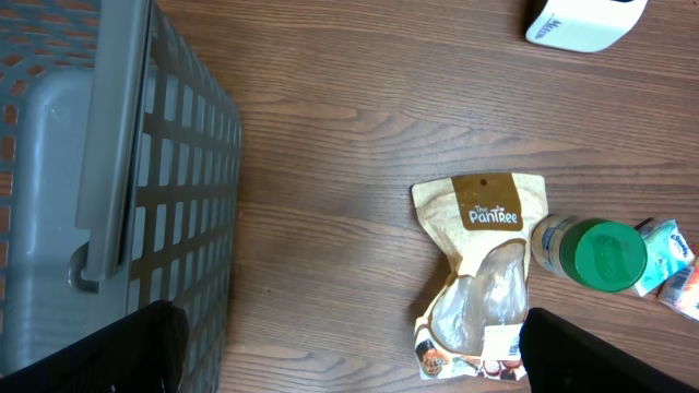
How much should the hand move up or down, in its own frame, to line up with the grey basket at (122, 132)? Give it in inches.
1.4 inches up.
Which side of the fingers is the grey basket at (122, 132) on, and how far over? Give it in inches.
3.4 inches left.
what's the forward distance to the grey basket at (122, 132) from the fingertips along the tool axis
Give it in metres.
Approx. 0.062 metres.
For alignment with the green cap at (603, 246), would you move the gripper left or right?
Right.
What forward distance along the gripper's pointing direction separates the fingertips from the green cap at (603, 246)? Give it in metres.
Approx. 0.199 metres.
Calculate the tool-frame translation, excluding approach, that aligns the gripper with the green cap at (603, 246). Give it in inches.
9.1 inches right, then 4.3 inches down.
